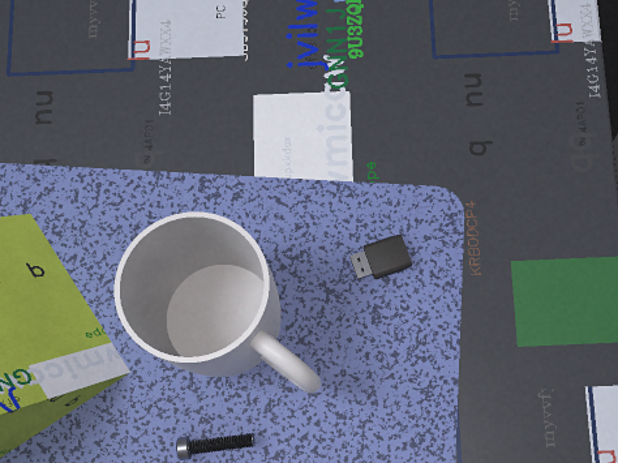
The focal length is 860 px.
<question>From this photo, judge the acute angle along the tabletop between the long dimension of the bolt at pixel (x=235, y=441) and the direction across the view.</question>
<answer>6°</answer>
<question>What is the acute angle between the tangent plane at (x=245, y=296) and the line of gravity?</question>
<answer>90°</answer>
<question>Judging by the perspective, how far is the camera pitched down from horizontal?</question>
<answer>72°</answer>
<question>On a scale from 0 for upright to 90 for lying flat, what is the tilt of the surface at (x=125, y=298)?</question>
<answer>1°</answer>
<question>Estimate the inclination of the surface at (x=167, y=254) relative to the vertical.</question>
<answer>2°</answer>
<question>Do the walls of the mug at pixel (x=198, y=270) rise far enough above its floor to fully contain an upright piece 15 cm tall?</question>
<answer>no</answer>
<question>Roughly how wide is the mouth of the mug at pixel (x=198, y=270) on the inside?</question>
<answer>7 cm</answer>
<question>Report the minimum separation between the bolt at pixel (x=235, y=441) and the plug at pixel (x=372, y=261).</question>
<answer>10 cm</answer>
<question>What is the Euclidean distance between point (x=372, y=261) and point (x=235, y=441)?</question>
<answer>12 cm</answer>
